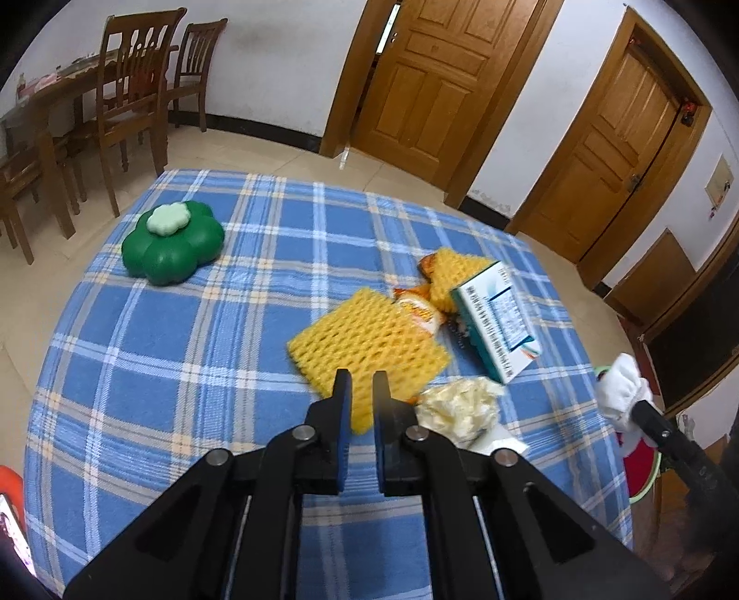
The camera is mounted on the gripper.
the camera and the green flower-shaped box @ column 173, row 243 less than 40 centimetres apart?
yep
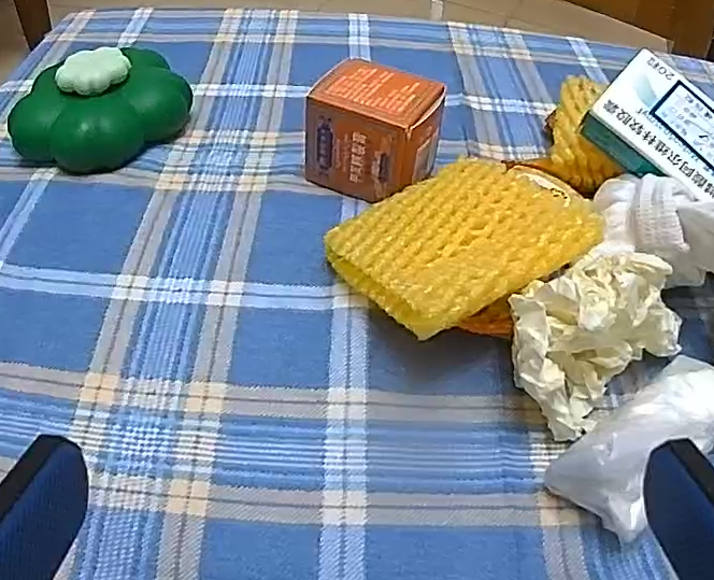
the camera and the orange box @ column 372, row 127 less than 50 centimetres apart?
yep
